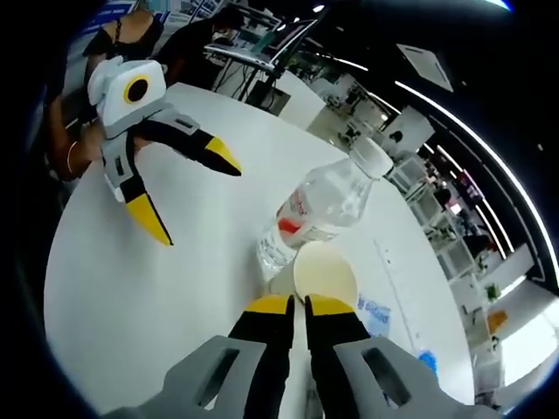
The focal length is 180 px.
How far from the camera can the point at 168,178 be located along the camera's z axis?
8.35 inches

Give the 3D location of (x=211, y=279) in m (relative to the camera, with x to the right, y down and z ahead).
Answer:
(-0.092, 0.071, 0.175)

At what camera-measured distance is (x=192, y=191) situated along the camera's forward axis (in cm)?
22.6

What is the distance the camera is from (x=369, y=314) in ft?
0.765

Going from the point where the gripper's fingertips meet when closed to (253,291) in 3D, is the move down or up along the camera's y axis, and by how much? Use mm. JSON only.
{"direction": "down", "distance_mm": 33}

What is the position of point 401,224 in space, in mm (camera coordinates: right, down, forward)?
(392, 44, 630)

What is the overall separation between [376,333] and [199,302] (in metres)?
0.244

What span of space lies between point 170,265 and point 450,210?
335.6cm

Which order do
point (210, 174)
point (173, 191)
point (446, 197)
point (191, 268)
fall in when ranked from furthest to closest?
point (446, 197), point (210, 174), point (173, 191), point (191, 268)

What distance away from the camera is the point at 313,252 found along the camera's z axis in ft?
0.524

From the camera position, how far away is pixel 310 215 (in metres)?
0.156

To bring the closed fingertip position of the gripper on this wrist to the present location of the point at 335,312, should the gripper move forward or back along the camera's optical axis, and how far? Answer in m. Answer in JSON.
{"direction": "back", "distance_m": 0.041}

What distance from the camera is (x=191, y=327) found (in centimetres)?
13.1

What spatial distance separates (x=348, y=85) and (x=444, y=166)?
3366 millimetres

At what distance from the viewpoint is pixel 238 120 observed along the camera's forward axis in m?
0.425

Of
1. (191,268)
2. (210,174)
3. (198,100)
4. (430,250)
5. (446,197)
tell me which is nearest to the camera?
(191,268)

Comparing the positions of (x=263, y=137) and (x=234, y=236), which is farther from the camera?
(x=263, y=137)

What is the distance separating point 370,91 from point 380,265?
5334 mm

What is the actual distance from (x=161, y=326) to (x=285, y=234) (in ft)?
0.514

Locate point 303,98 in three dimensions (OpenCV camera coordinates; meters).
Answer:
(0.063, -1.274, 1.780)

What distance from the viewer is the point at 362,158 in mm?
136

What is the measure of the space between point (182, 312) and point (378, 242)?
1.425 feet

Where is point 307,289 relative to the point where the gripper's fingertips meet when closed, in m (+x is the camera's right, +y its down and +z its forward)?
(-0.004, 0.002, 0.005)

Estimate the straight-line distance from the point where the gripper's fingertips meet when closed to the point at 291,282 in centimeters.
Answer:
1.9

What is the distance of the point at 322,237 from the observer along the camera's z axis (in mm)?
166

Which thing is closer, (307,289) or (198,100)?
(307,289)
